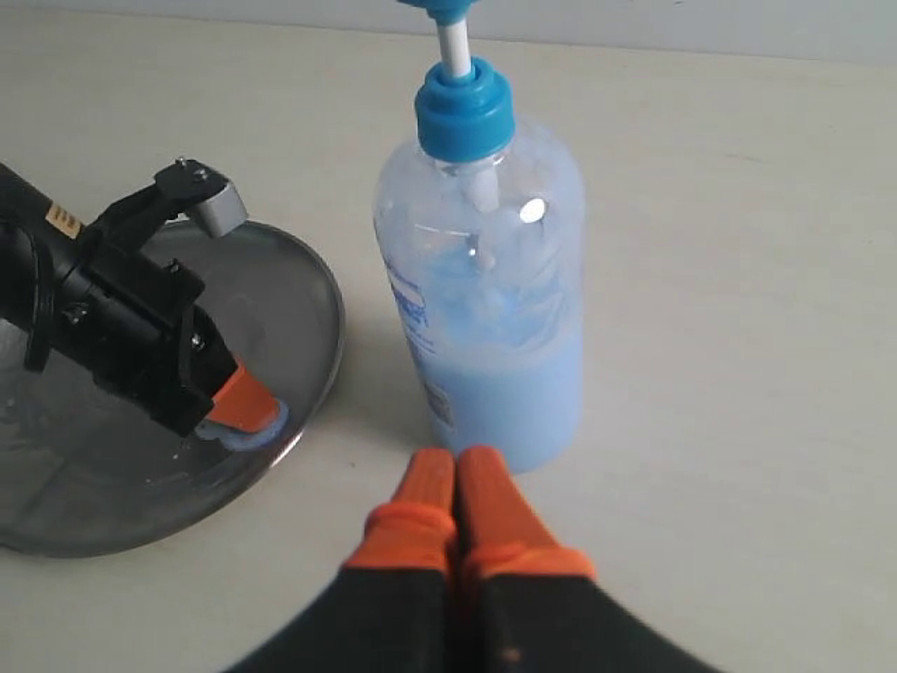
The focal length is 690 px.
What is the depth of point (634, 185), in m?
0.516
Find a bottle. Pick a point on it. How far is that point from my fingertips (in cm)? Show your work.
Where the fingertips would meet: at (455, 504), depth ~ 12.0 cm
Bottle: at (481, 202), depth ~ 25.0 cm
Forward = object depth - fingertip depth = 25.0 - 12.0 = 13.0 cm
Right of the fingertips ~ 1.1 cm
Down from the fingertips ~ -7.3 cm
Total distance = sqrt(forward**2 + right**2 + down**2) = sqrt(13.0**2 + 1.1**2 + (-7.3)**2) = 14.9 cm
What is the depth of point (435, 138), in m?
0.243
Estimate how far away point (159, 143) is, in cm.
63.5
